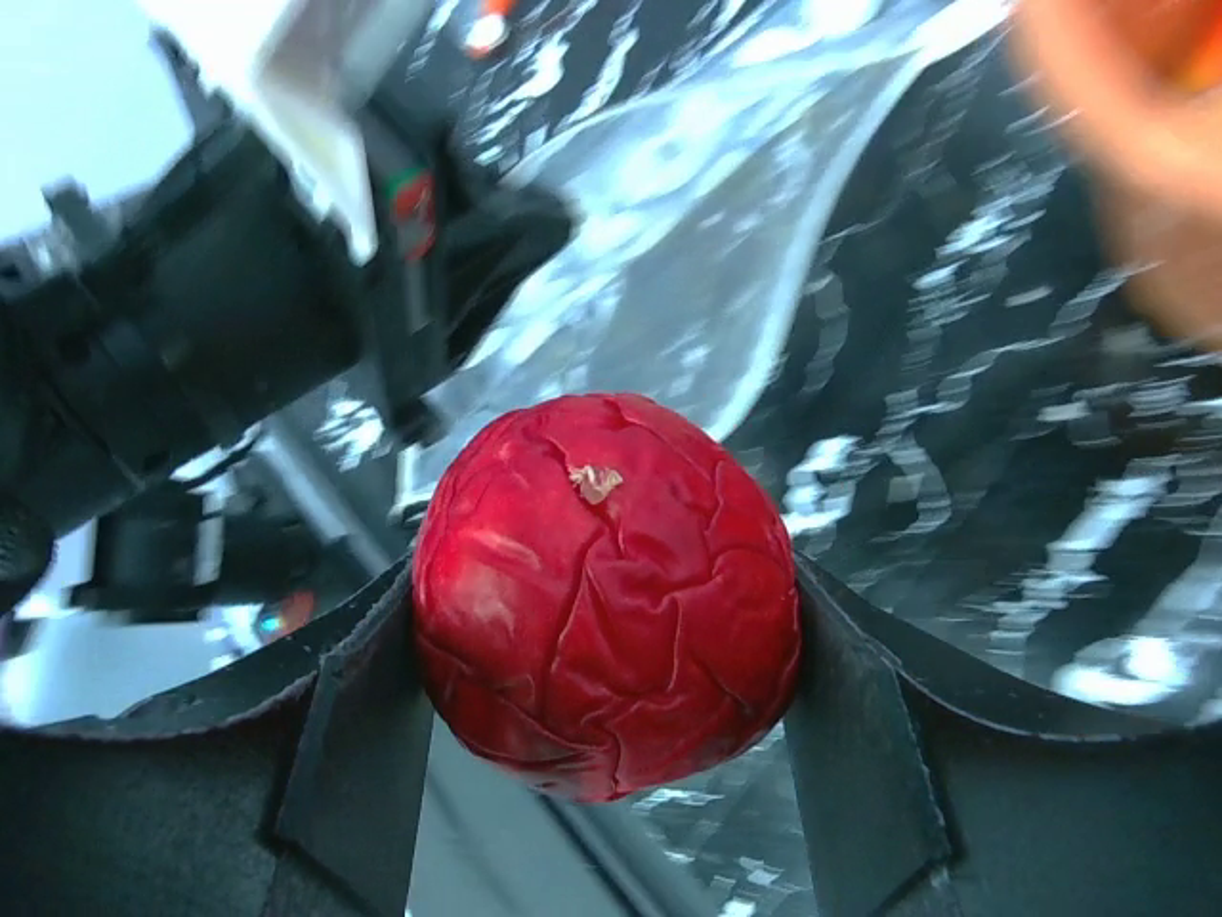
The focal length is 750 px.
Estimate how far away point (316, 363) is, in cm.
17.5
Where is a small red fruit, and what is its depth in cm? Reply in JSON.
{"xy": [608, 639], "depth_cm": 10.1}
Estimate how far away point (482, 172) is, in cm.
20.2
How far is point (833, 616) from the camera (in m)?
0.10
